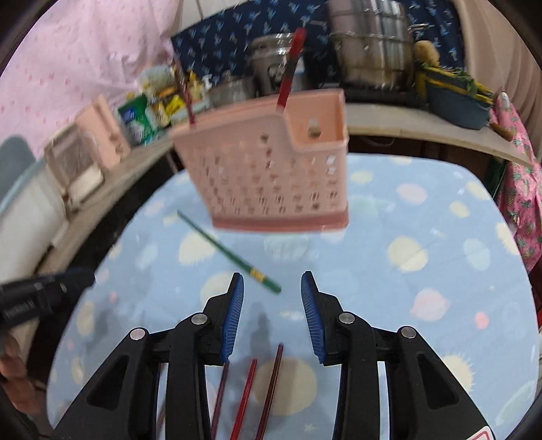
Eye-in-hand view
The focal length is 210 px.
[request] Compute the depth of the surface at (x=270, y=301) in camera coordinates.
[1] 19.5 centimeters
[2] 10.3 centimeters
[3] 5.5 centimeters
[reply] 1
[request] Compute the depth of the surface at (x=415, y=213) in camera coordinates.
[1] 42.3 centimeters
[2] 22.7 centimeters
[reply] 2
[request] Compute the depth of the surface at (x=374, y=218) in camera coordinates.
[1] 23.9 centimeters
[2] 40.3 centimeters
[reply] 1
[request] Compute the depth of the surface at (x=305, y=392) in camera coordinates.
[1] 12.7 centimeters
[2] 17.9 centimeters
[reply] 1
